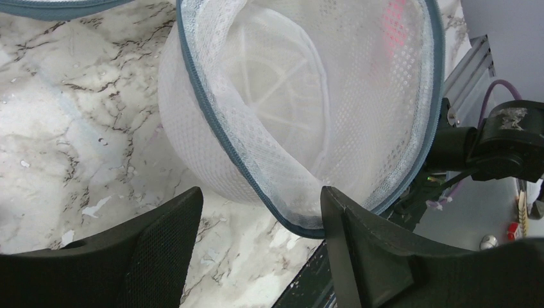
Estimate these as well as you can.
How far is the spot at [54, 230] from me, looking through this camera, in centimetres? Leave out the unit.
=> 16.6
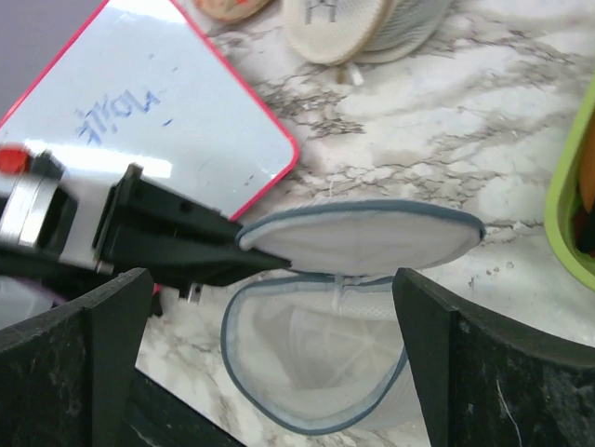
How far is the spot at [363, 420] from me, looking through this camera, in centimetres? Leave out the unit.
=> 38.9
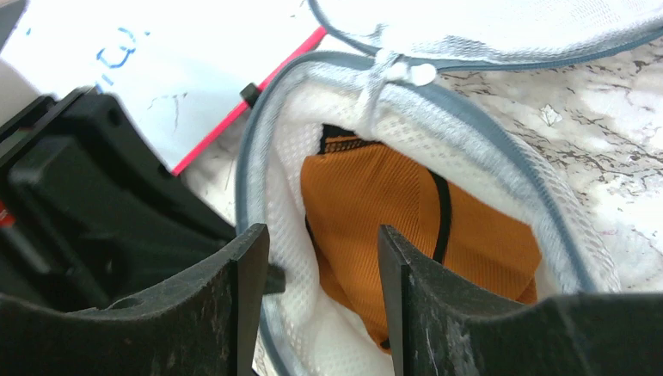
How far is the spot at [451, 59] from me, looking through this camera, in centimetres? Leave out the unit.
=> 12.7
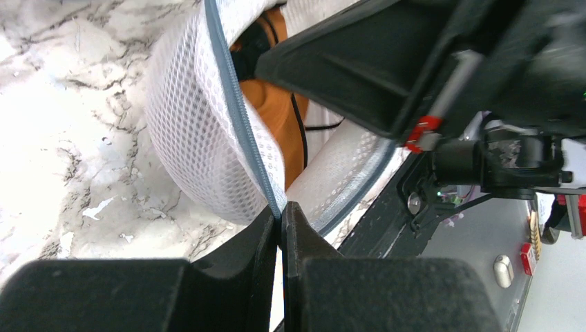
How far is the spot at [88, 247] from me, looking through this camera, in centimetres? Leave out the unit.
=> 18.1
